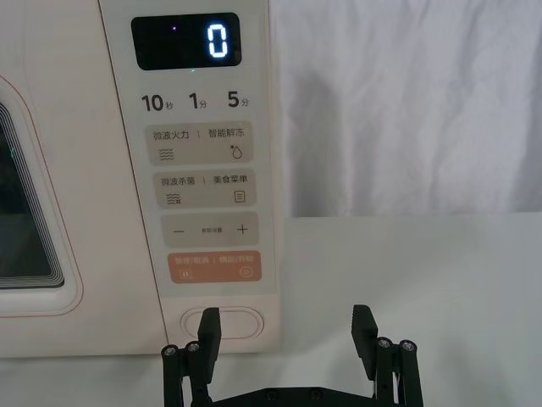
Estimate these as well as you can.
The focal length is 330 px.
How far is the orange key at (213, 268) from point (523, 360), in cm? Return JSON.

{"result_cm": 24.2}

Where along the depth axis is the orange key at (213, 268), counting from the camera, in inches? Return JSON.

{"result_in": 8.4}

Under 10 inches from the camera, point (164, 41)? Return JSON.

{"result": true}

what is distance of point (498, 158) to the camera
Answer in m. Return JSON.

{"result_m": 0.524}

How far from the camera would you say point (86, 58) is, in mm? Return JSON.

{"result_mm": 167}

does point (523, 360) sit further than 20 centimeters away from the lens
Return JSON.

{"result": true}

